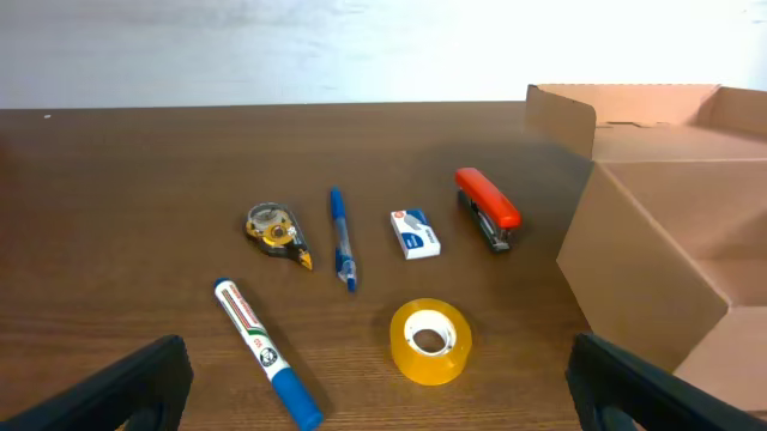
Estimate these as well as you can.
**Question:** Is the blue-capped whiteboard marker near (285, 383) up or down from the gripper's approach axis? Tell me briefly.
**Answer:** The gripper should go down.

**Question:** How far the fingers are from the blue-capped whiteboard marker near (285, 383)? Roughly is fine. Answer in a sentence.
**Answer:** The fingertips are 17 cm from the blue-capped whiteboard marker near (285, 383).

